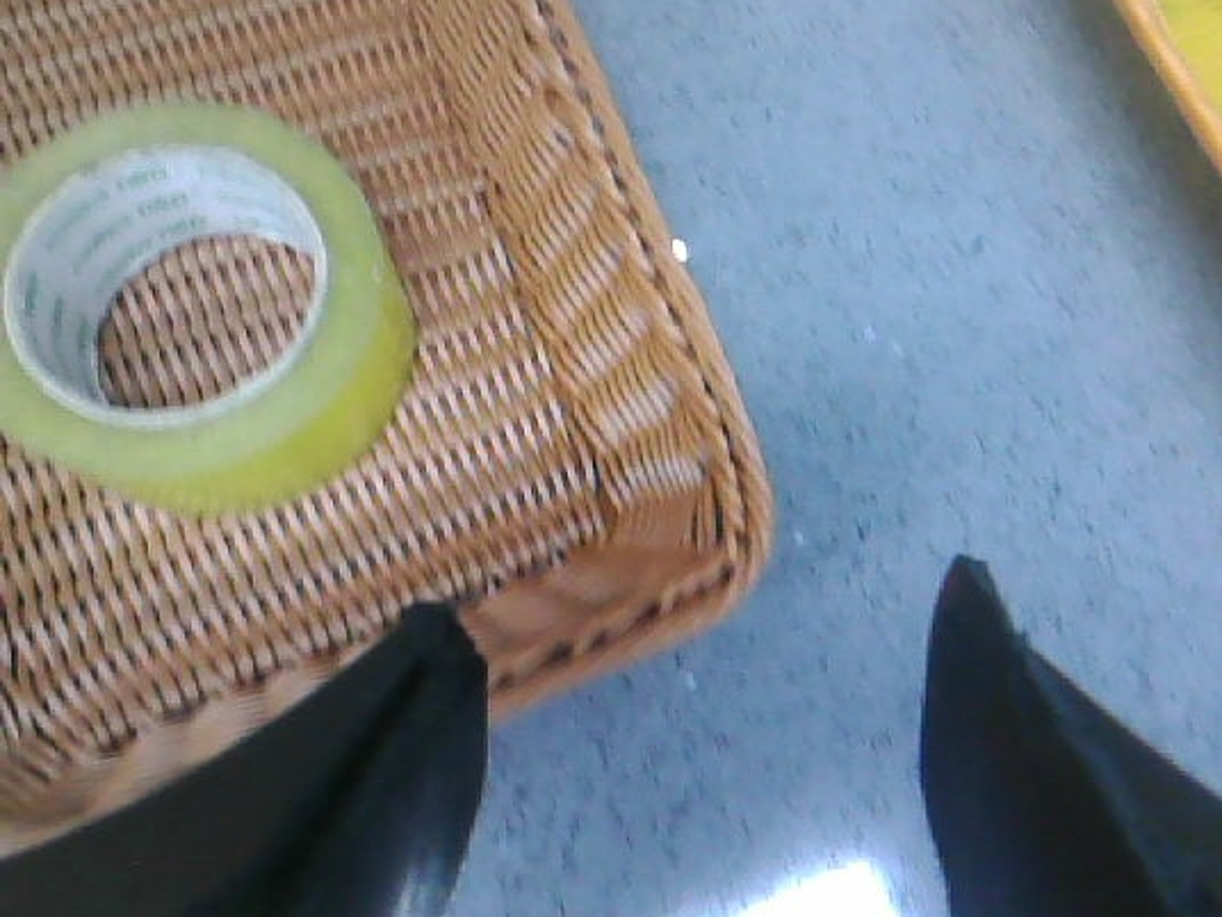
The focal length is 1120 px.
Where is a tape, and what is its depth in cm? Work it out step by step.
Pixel: (144, 181)
Endpoints: (207, 106), (207, 512)
Apparent size = 512 - 106 = 406 px
Physical size ≈ 11.5 cm
Distance = focal length × physical size / apparent size = 1120 × 11.5 / 406 = 31.7 cm
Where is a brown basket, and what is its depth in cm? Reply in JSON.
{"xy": [559, 484], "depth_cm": 34.6}
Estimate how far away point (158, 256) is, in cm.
35.4
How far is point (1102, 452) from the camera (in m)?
0.382
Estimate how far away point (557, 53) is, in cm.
33.2
